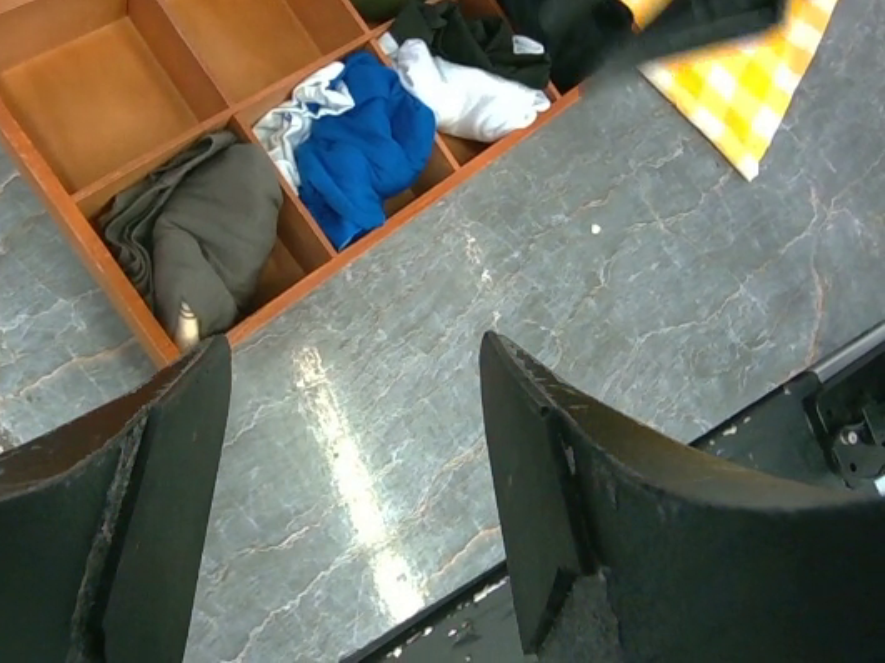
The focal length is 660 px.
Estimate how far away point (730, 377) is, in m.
0.44
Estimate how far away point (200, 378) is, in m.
0.12
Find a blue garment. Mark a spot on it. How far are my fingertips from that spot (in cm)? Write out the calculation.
Where the fingertips would meet: at (353, 348), depth: about 14.9 cm
Blue garment: at (364, 155), depth: about 31.4 cm
Ahead = object depth - fingertip depth = 31.4 - 14.9 = 16.5 cm
Right of the fingertips: about 0.3 cm
Down from the fingertips: about -7.2 cm
Total distance = sqrt(ahead^2 + right^2 + down^2) = sqrt(16.5^2 + 0.3^2 + (-7.2)^2) = 18.0 cm
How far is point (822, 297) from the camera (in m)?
0.49
